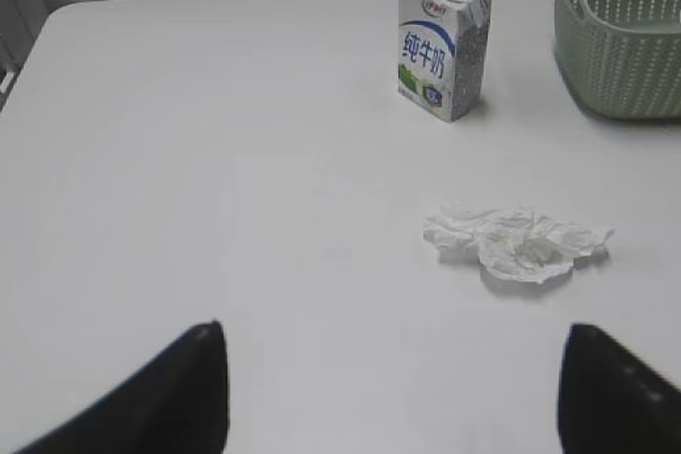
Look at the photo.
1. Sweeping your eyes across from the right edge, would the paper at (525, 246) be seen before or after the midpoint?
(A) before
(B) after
(A) before
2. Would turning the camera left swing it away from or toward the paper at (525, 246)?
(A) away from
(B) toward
(A) away from
